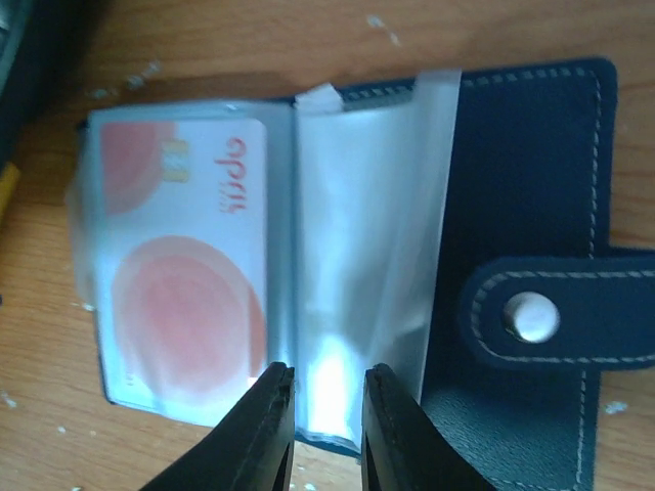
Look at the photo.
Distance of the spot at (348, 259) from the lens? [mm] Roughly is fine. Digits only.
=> 105
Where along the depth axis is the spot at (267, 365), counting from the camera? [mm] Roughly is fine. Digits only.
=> 112
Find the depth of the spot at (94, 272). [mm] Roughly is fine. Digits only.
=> 130
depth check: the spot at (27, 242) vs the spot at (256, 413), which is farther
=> spot at (27, 242)
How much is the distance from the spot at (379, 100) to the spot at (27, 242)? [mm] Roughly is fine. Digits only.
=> 153
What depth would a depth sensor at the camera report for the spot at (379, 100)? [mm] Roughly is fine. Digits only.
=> 98
